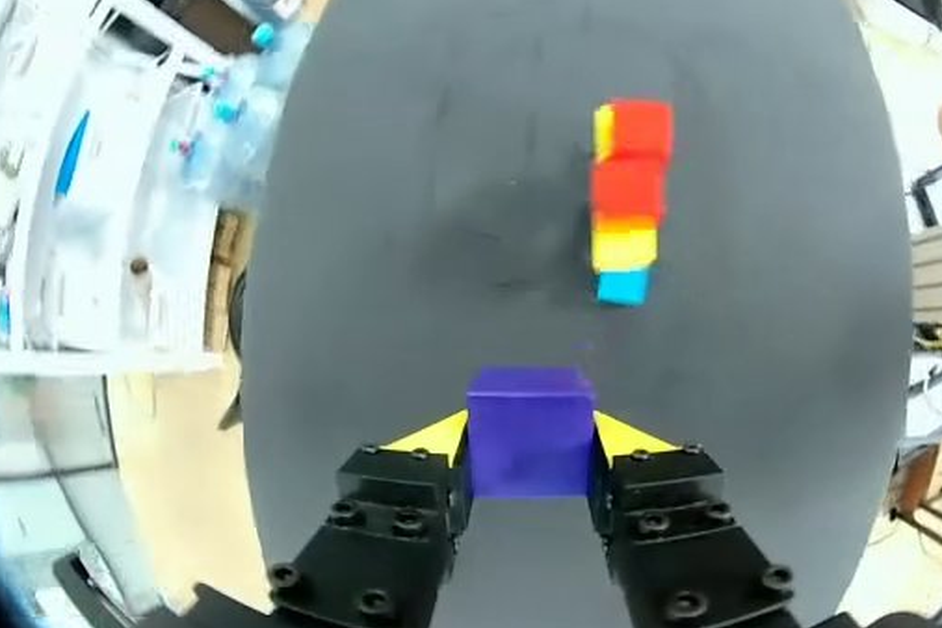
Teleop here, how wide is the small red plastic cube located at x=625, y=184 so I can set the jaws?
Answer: 34 mm
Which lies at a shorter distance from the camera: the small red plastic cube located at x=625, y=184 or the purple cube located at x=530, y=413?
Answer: The purple cube
